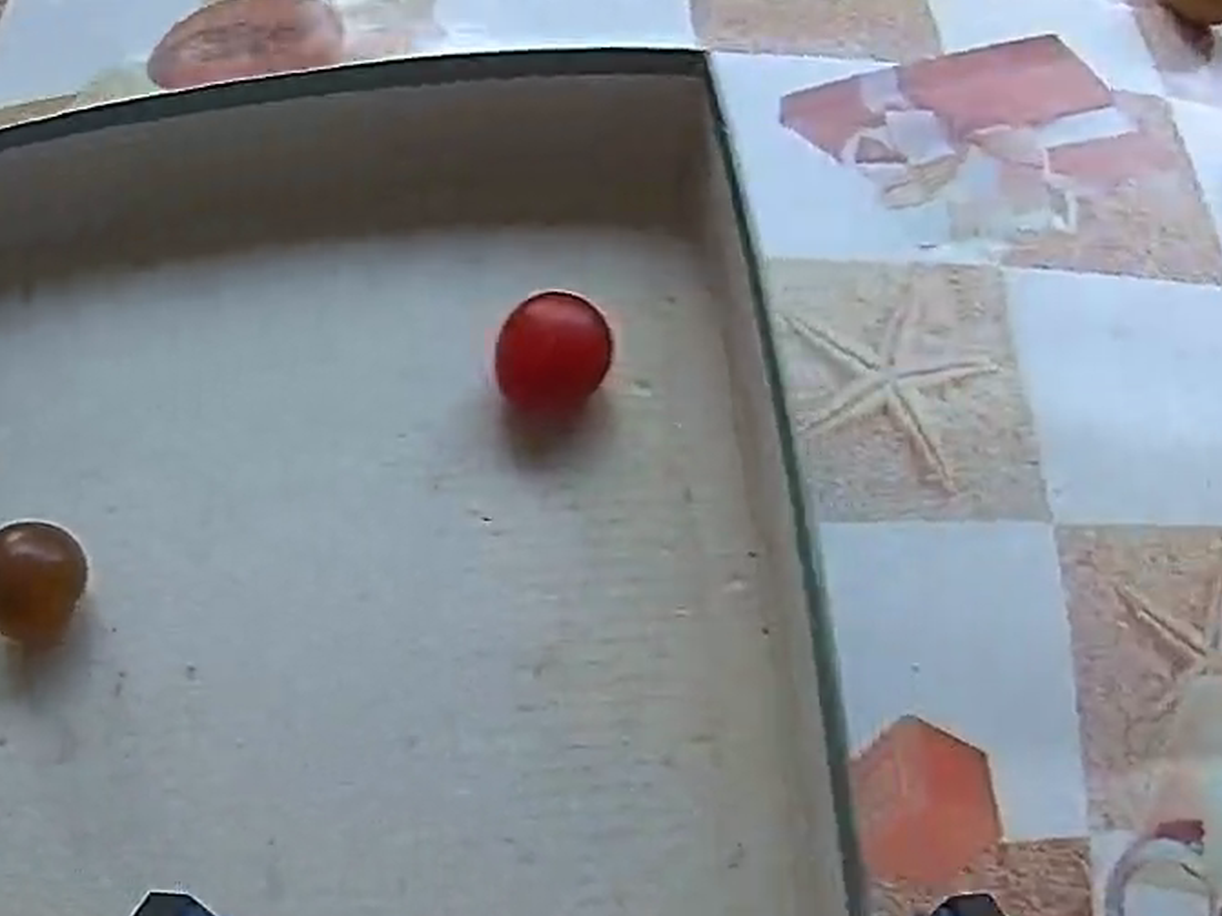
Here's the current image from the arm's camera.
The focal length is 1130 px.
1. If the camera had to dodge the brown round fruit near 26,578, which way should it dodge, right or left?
right
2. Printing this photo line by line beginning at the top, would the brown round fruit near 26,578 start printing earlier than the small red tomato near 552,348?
no
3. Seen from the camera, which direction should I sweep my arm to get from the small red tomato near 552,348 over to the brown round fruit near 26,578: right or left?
left
